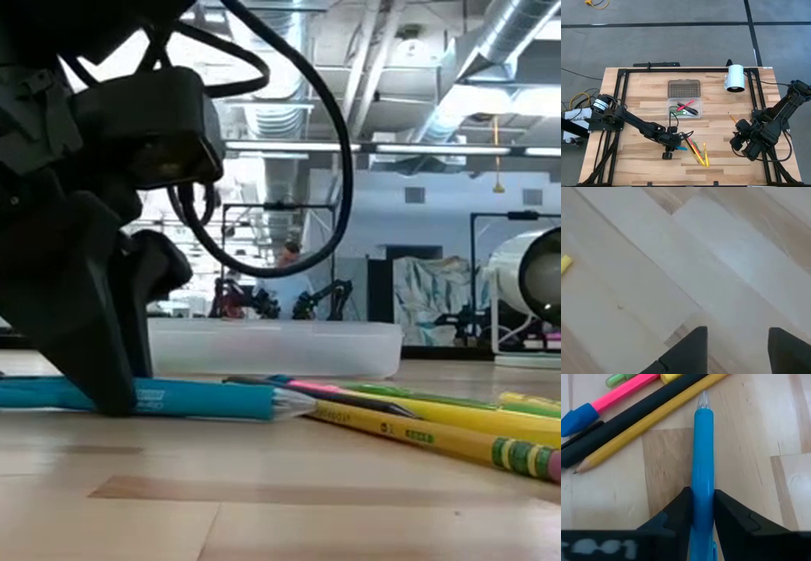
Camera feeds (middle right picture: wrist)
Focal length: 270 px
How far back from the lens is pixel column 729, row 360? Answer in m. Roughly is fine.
0.22 m

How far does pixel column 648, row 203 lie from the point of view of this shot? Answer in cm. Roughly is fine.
27 cm

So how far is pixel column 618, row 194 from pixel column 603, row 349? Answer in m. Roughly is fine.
0.15 m

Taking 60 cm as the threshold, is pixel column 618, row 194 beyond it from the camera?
No

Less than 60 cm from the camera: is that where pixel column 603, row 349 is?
Yes

